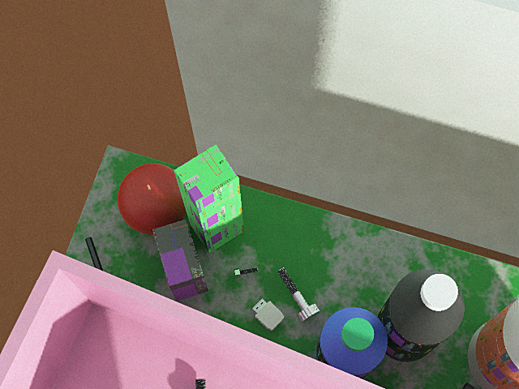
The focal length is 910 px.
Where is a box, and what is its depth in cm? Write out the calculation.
Position in the image: (180, 260)
Edges: (163, 265), (196, 255)
Apparent span = √((196 - 163)² + (265 - 255)²) = 34 px
Actual span ≈ 3.5 cm
Depth = focal length · actual span / apparent span = 910 · 3.5 / 34 = 93.7 cm
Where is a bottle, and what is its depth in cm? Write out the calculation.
Position in the image: (421, 314)
Edges: (395, 287), (440, 342)
Apparent span = √((440 - 395)² + (342 - 287)²) = 71 px
Actual span ≈ 6.5 cm
Depth = focal length · actual span / apparent span = 910 · 6.5 / 71 = 83.3 cm
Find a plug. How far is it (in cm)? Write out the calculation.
Position in the image: (268, 314)
Edges: (257, 303), (278, 324)
Apparent span = √((278 - 257)² + (324 - 303)²) = 30 px
Actual span ≈ 3.3 cm
Depth = focal length · actual span / apparent span = 910 · 3.3 / 30 = 100.1 cm
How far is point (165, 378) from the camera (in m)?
0.970
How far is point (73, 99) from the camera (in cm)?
178.3
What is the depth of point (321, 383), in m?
0.837
